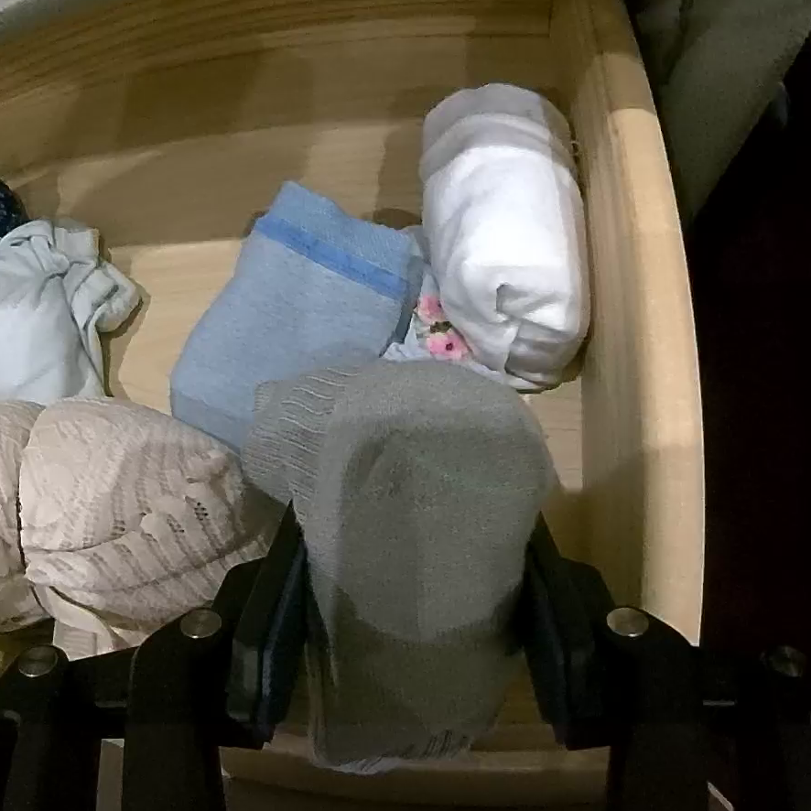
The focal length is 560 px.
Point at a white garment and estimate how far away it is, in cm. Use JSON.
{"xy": [504, 206], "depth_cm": 15.3}
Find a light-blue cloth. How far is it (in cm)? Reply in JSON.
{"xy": [321, 289], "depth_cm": 15.5}
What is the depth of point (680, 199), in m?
0.18
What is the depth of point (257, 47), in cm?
25.0
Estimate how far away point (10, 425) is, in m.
0.13
